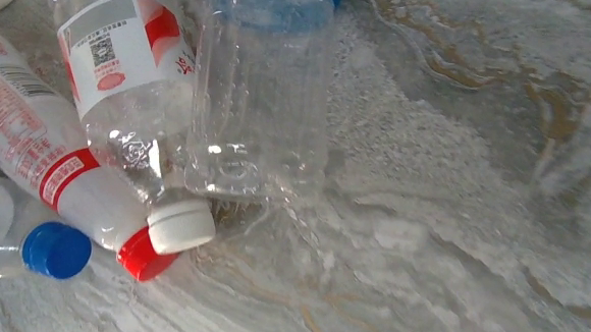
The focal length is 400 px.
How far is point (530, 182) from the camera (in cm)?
17.2
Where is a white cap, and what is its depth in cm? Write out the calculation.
Position in the image: (181, 225)
Edges: (150, 235), (211, 216)
Size in the image = √((211 − 150)² + (235 − 216)²) = 64 px
Actual size ≈ 3.1 cm
Depth = focal length × actual size ÷ size in the image = 400 × 3.1 ÷ 64 = 19.4 cm
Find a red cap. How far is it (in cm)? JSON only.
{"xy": [138, 256], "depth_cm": 20.9}
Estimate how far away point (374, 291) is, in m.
0.192
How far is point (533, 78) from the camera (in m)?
0.175
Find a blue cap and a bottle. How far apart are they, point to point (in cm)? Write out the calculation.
Blue cap: at (56, 251), depth ≈ 21.5 cm
Bottle: at (126, 52), depth ≈ 18.3 cm
Gap across the image ≈ 10.8 cm
Depth gap = 21.5 − 18.3 = 3.2 cm
Total distance = √(gap across the image² + depth gap²) = √(10.8² + 3.2²) = 11.3 cm
